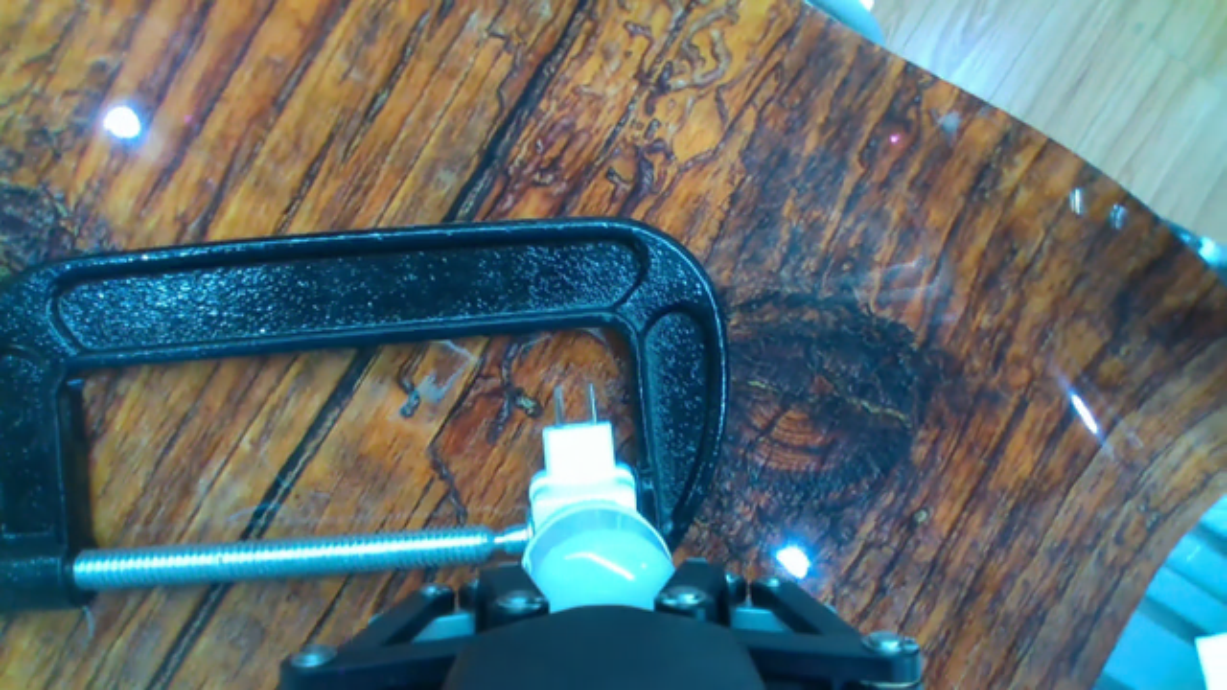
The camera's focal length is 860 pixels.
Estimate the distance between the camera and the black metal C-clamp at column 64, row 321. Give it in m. 0.335 m
